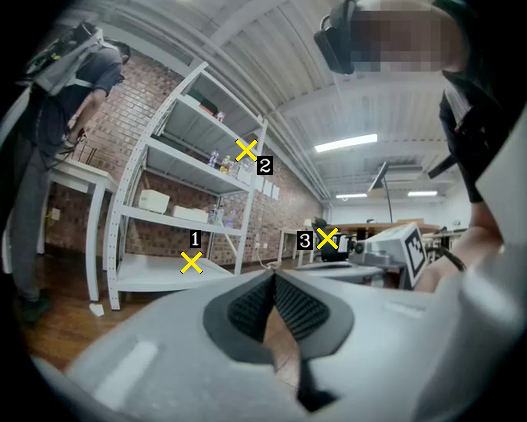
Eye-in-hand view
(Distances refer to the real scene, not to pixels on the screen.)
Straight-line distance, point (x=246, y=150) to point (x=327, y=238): 1.76 m.
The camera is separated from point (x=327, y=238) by 1.87 m.
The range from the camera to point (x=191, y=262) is 1.07 m.
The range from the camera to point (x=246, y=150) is 1.21 m.
